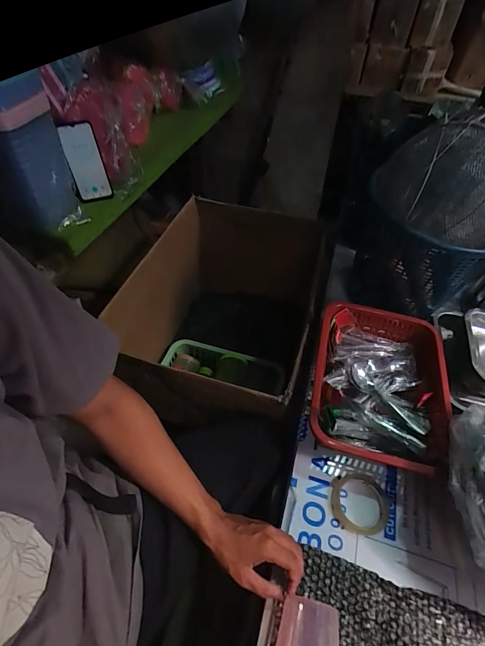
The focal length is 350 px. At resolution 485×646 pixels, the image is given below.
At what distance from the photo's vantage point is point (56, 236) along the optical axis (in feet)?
2.29

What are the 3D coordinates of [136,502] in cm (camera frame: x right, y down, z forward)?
(-14.4, 24.3, 46.8)

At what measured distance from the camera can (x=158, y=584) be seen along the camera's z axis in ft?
1.50

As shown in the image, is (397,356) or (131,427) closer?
(131,427)

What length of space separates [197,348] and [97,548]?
31.59 inches

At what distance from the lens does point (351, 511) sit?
591 millimetres

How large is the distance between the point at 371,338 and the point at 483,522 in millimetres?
410

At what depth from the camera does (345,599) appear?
1.690 ft

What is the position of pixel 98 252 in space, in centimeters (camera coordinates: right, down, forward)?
(-54.3, -26.6, 130.6)

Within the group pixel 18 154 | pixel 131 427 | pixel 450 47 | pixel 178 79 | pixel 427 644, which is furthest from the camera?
pixel 450 47

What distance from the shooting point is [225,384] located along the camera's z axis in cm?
71.6

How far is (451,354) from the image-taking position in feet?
2.69

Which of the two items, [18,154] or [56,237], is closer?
[18,154]

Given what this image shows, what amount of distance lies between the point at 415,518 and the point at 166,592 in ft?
1.38

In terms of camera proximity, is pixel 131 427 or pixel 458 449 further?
pixel 458 449

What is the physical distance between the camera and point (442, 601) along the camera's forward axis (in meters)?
0.52

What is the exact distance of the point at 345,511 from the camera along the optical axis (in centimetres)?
59.0

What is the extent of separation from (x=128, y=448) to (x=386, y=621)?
45.3 cm

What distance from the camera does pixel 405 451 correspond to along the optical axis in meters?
0.62

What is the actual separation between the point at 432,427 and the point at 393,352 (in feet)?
0.63

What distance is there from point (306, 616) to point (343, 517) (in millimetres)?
154

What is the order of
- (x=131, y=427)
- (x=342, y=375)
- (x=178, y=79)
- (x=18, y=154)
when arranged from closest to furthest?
1. (x=131, y=427)
2. (x=18, y=154)
3. (x=342, y=375)
4. (x=178, y=79)

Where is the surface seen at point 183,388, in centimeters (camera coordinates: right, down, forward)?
(-13.1, 14.6, 76.3)
